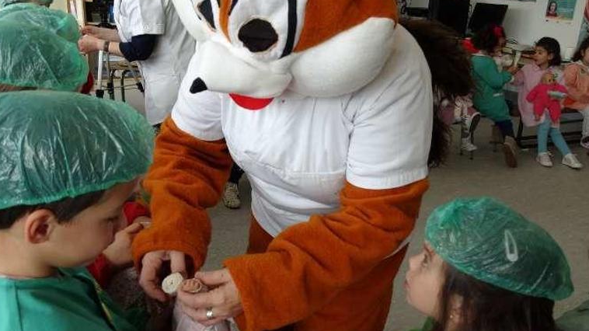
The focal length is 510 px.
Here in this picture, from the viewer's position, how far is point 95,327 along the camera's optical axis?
0.72 m

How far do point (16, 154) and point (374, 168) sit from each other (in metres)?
0.52

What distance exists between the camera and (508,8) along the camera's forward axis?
5.63 meters

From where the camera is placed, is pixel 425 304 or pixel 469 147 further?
pixel 469 147

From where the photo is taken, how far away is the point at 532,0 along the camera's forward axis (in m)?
5.40

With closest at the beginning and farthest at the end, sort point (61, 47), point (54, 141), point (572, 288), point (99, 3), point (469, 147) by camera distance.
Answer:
point (54, 141) < point (572, 288) < point (61, 47) < point (469, 147) < point (99, 3)

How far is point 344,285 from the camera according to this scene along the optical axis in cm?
84

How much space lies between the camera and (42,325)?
2.13ft

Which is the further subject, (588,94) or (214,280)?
(588,94)

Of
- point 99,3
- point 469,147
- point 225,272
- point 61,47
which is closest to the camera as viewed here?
point 225,272

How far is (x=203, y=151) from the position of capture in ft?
3.45

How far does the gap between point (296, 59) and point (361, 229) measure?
286mm

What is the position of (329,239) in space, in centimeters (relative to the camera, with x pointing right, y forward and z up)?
(6, 82, -12)

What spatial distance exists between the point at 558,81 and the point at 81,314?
4440mm

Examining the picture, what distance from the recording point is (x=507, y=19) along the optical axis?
224 inches

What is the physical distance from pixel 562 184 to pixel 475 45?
139 centimetres

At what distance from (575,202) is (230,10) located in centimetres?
316

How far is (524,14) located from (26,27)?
5.35 meters

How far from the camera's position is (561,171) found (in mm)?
3799

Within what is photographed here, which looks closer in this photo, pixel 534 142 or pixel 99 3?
pixel 534 142

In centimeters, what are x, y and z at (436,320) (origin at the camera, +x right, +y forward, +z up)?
(29, 104, -32)

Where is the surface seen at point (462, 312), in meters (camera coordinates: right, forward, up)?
(0.32, 0.97, -0.28)

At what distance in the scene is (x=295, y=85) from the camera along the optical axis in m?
0.81
